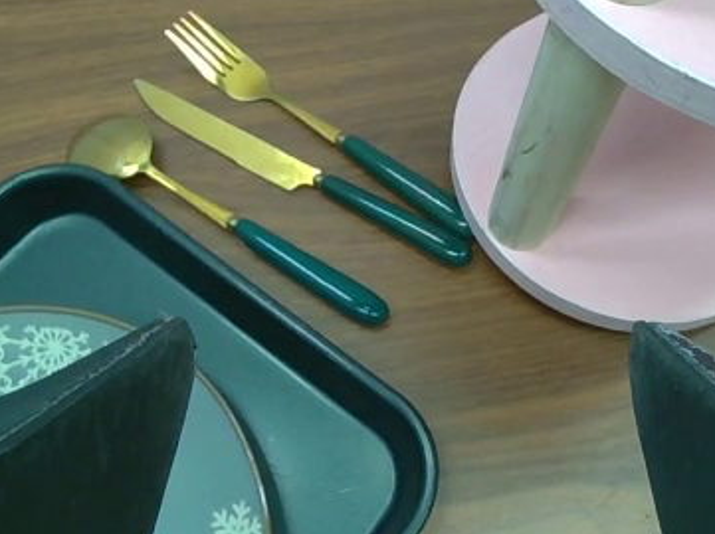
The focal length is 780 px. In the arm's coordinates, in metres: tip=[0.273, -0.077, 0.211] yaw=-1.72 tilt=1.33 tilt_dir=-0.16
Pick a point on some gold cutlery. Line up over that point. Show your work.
Gold cutlery: at (222, 64)
Where the gripper would land: (399, 485)
Gap right in the picture ~ -0.099 m
Gap up in the picture ~ 0.211 m
Picture right, in the arm's axes = (cos(yaw), sin(yaw)) = (cos(-1.72), sin(-1.72)) = (-0.149, -0.989)
Picture up, in the arm's axes = (-sin(yaw), cos(yaw)) = (0.989, -0.149)
Move = gap right * picture right + gap up * picture up = -0.099 * (-0.149, -0.989) + 0.211 * (0.989, -0.149) = (0.223, 0.066) m
Goal = tip + move = (0.273, -0.077) + (0.223, 0.066) = (0.496, -0.011) m
Length of the move = sqrt(0.223**2 + 0.066**2) = 0.233 m
Lined up already (within 0.02 m)? 0.233 >= 0.02, so no
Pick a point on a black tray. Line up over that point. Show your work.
Black tray: at (58, 234)
Where the gripper would land: (399, 485)
Gap right in the picture ~ -0.162 m
Gap up in the picture ~ 0.109 m
Picture right, in the arm's axes = (cos(yaw), sin(yaw)) = (cos(-1.72), sin(-1.72)) = (-0.149, -0.989)
Picture up, in the arm's axes = (-sin(yaw), cos(yaw)) = (0.989, -0.149)
Move = gap right * picture right + gap up * picture up = -0.162 * (-0.149, -0.989) + 0.109 * (0.989, -0.149) = (0.132, 0.144) m
Goal = tip + move = (0.273, -0.077) + (0.132, 0.144) = (0.405, 0.067) m
Length of the move = sqrt(0.132**2 + 0.144**2) = 0.195 m
Lined up already (within 0.02 m)? 0.195 >= 0.02, so no
